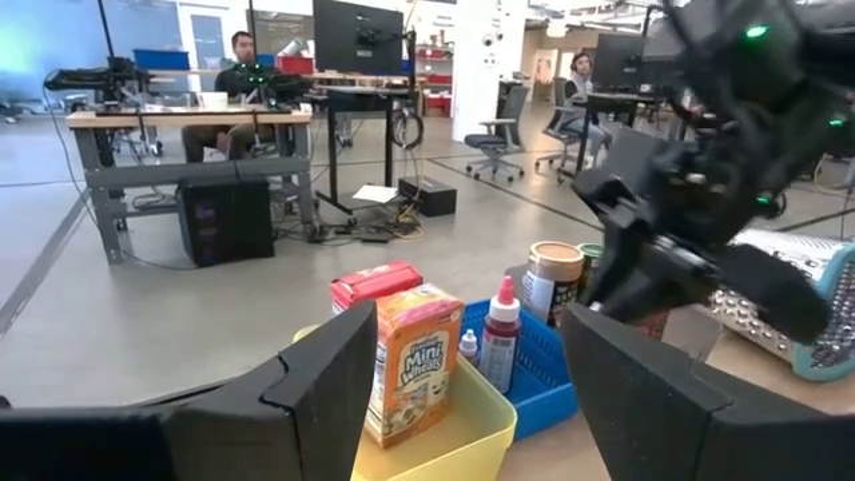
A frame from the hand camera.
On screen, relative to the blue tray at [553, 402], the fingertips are higher.
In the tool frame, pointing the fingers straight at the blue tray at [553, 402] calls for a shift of 0.093 m right and 0.196 m down.
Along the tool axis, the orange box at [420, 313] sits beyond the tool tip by 0.193 m.
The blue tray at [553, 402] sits 0.296 m from the gripper's fingertips.
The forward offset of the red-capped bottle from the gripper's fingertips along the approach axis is 0.250 m.
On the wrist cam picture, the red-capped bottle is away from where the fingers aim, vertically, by 0.166 m down.
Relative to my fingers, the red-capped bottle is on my right.
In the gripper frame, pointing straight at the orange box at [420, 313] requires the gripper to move down.
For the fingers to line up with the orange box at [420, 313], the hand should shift 0.019 m left.
